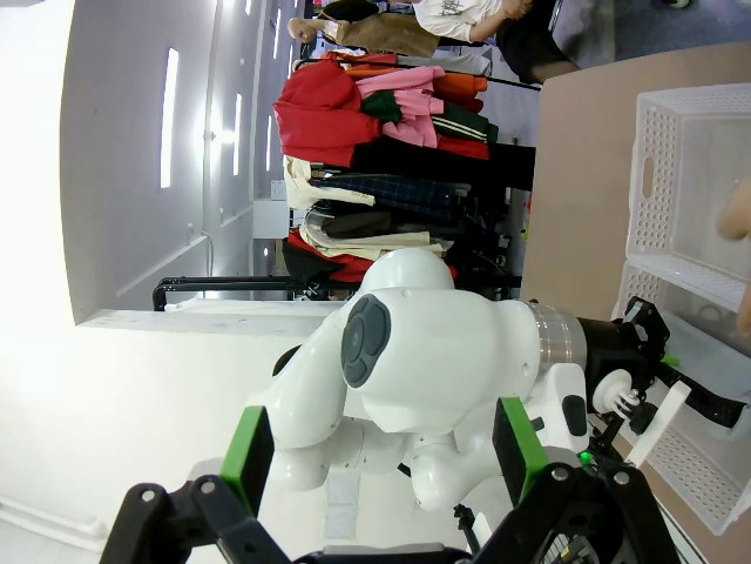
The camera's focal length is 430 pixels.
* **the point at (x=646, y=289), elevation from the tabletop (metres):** 0.033
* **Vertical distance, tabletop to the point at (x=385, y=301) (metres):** 0.405
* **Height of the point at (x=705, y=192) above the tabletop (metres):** 0.000
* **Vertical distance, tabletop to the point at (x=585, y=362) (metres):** 0.250
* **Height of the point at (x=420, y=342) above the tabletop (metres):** 0.384
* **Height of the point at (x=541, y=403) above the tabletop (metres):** 0.286
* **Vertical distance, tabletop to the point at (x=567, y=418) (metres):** 0.274
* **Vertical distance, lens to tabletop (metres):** 0.446
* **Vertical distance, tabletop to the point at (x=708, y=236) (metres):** 0.000
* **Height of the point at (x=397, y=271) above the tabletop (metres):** 0.375
